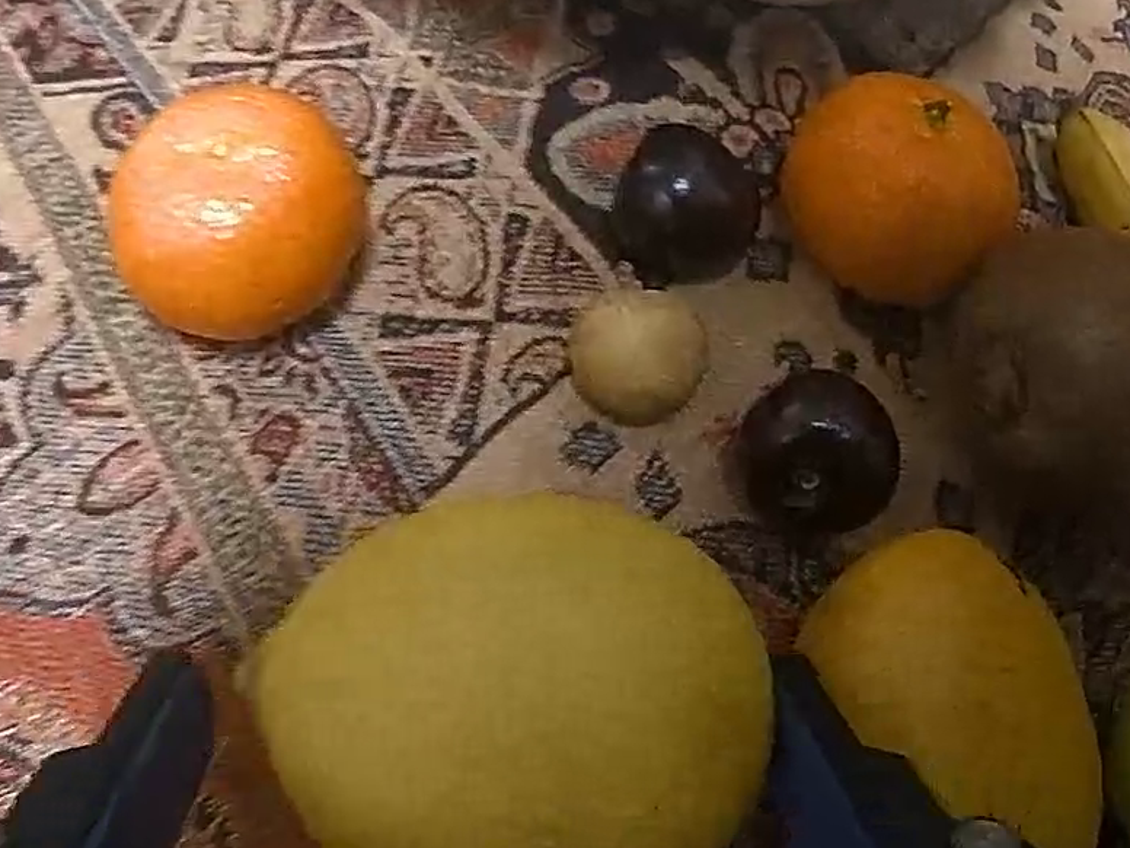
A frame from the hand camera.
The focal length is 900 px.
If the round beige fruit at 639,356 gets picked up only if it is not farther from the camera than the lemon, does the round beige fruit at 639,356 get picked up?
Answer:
No
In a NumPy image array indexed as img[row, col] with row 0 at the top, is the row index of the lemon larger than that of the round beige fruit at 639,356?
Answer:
Yes
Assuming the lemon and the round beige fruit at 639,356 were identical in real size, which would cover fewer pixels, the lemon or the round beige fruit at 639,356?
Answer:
The round beige fruit
